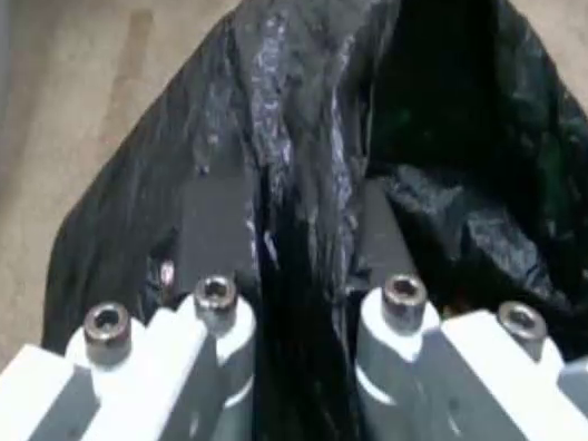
### How far away from the viewer does the point at (36, 89) sit? In cm, please.
82 centimetres, roughly.

### Okay, how far behind the point at (501, 386) does the point at (336, 166) sit? In cm, please.
About 4 centimetres.

### what depth is the point at (113, 336) at
In cm, please.
8 centimetres from the camera.

### Work out whether the point at (423, 414) or the point at (5, 196) is the more distant one.
The point at (5, 196) is the farther one.

